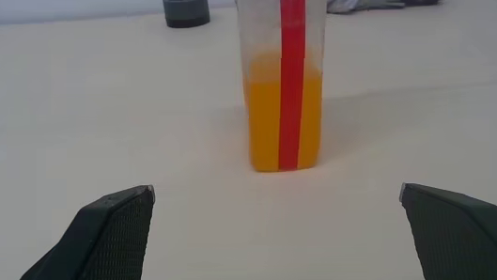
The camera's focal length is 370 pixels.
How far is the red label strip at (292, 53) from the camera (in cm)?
19.3
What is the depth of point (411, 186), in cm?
9.9
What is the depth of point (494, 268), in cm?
6.6
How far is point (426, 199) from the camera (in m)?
0.091
